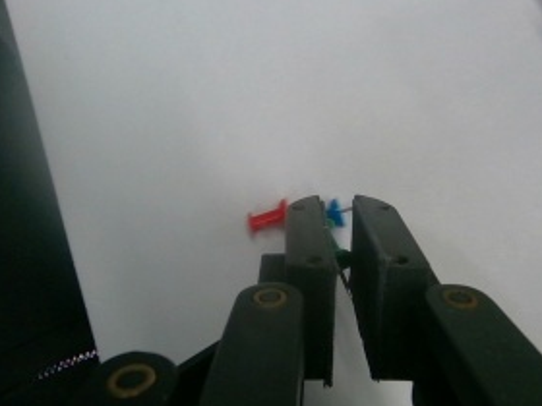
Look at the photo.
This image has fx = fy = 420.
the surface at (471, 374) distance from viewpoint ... 52 mm
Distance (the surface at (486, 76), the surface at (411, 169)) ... 41 mm
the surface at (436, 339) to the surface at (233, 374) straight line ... 32 mm
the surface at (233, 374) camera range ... 55 mm
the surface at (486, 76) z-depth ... 134 mm
